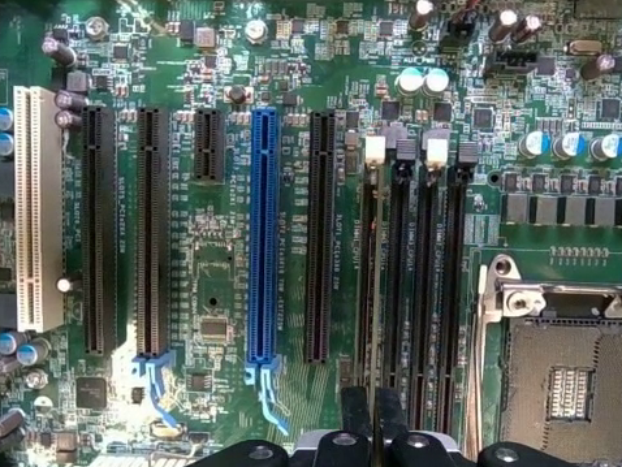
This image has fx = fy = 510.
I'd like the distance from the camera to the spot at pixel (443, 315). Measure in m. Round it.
approx. 0.18 m
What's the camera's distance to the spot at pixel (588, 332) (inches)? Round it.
approx. 7 in
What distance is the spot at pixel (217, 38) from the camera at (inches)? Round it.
approx. 7 in
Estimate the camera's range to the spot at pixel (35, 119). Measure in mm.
approx. 177 mm
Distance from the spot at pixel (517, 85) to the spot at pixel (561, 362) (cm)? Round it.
approx. 10 cm
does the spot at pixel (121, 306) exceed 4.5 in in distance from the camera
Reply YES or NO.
YES
